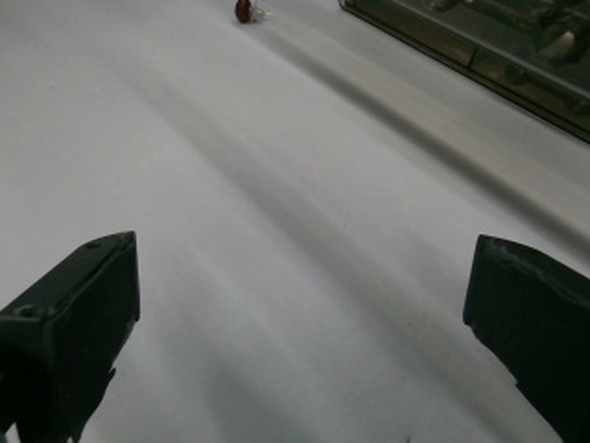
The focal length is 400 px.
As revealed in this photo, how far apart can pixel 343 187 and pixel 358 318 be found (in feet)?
0.17

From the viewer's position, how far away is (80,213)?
0.482ft

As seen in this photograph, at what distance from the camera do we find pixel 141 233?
14.3cm

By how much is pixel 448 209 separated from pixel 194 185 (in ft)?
0.32

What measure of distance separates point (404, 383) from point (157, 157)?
0.12 meters

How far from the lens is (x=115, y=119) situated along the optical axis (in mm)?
175

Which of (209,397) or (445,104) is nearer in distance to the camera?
(209,397)

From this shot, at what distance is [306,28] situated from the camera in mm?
213

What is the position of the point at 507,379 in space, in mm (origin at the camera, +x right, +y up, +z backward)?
(61, -45, -120)

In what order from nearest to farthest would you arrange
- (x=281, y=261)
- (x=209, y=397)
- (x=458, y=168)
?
(x=209, y=397) → (x=281, y=261) → (x=458, y=168)

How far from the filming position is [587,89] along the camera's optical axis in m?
0.16

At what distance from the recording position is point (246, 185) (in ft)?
0.51

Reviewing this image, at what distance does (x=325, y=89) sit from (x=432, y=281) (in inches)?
3.95

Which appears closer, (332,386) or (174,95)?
(332,386)

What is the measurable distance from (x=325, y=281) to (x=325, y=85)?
0.325 ft

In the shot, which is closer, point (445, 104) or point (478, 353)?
point (478, 353)

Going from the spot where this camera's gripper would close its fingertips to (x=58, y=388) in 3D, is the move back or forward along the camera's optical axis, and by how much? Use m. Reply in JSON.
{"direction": "back", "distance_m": 0.054}

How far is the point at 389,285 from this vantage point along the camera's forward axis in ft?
0.44

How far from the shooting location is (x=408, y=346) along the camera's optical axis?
124 mm

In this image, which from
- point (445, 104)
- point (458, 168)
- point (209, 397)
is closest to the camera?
point (209, 397)

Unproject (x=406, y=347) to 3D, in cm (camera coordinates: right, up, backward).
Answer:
(3.3, -3.8, -12.4)

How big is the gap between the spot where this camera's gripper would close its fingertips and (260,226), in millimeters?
36

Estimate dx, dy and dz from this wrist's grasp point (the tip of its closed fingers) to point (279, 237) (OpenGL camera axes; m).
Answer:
(-0.005, 0.001, -0.031)

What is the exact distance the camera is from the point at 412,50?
0.670ft

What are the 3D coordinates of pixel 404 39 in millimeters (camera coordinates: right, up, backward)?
(55, 92, -206)

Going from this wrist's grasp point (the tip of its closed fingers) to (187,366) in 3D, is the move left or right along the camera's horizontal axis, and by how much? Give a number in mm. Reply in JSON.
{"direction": "left", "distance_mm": 32}

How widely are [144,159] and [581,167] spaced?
174mm
